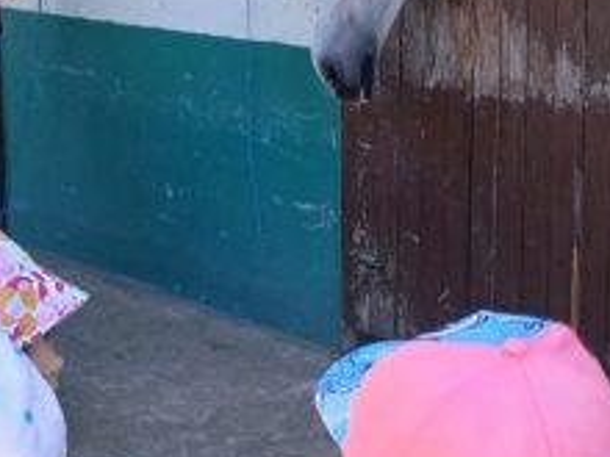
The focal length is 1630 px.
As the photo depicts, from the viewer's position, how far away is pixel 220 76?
558 cm

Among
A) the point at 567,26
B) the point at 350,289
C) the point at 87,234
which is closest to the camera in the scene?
the point at 567,26

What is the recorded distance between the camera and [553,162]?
14.3 feet

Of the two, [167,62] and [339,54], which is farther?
[167,62]

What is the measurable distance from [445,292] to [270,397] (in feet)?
2.02

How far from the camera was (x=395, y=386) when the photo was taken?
61.0 inches

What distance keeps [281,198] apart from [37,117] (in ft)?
5.02

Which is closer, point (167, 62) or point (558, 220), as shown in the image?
point (558, 220)

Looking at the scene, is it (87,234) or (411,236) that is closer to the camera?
(411,236)

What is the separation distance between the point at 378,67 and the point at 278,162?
0.66 meters

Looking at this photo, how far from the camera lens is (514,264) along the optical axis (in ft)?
14.8

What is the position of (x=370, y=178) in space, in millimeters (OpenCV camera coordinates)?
(200, -153, 4987)

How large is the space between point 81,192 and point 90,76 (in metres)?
0.47

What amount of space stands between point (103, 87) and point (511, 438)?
15.8 feet

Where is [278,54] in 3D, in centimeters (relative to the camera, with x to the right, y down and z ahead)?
(-8, -57, 532)

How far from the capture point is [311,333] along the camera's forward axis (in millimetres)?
5362

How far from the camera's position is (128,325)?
564 centimetres

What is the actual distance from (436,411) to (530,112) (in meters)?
2.98

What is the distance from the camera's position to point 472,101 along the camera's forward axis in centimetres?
458

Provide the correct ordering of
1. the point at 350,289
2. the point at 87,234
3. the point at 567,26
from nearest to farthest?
the point at 567,26
the point at 350,289
the point at 87,234

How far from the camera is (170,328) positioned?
560 cm

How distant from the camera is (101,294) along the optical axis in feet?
19.7

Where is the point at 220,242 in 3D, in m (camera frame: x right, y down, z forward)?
(-0.29, 0.05, 5.71)
